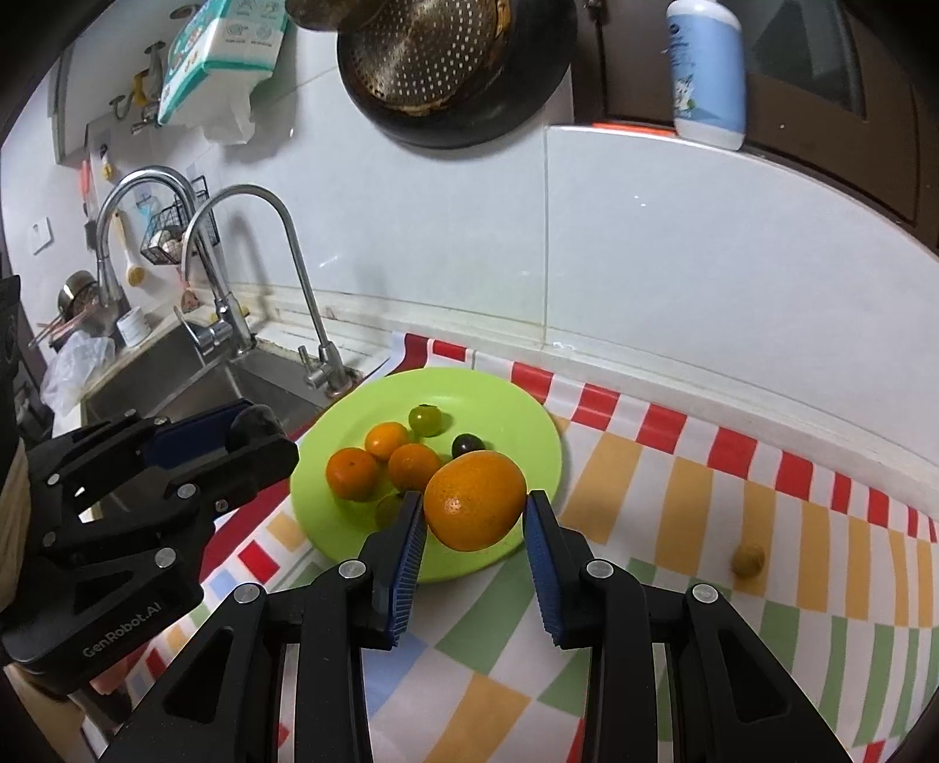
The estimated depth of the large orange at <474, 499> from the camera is 109 mm.
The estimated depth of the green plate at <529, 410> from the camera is 305 mm.
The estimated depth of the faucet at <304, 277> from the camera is 318 mm.
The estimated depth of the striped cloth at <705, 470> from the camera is 259 mm.
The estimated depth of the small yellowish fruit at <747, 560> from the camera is 176 mm.
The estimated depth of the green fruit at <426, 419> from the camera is 299 mm.
